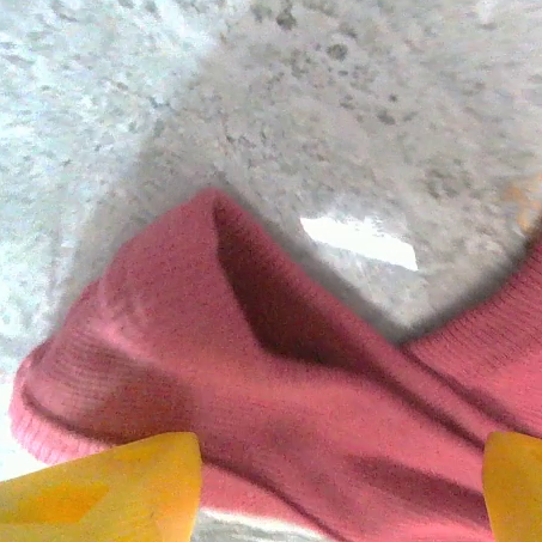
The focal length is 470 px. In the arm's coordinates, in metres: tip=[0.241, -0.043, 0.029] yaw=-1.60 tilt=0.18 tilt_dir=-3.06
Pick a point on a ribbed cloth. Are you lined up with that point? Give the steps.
Ribbed cloth: at (335, 431)
Going straight down, the gripper lands at: (340, 408)
Error right in the image ≈ -0.001 m
Error up in the image ≈ -0.009 m
Image right, in the arm's axes = (cos(yaw), sin(yaw)) = (cos(-1.60), sin(-1.60)) = (-0.029, -1.000)
Image up, in the arm's axes = (-sin(yaw), cos(yaw)) = (1.000, -0.029)
Move = error right × image right + error up × image up = -0.001 × (-0.029, -1.000) + (-0.009) × (1.000, -0.029) = (-0.009, 0.001) m
Target = tip + move = (0.241, -0.043) + (-0.009, 0.001) = (0.232, -0.042) m
Length of the move = √((-0.009)² + 0.001²) = 0.009 m
Lined up (within 0.02 m)? 0.009 < 0.02, so yes
